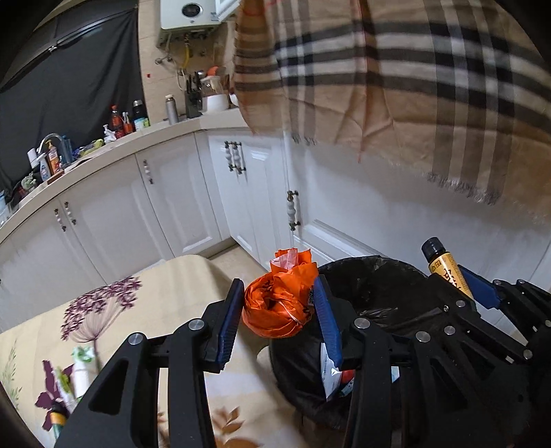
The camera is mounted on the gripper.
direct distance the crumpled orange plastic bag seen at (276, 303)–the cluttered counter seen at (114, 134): 61.4 in
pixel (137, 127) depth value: 42.6 in
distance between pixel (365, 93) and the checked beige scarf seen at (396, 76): 2.0 in
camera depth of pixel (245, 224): 37.6 in
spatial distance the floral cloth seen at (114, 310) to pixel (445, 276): 13.8 in
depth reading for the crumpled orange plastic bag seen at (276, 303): 4.3 in
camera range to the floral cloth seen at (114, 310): 7.6 in
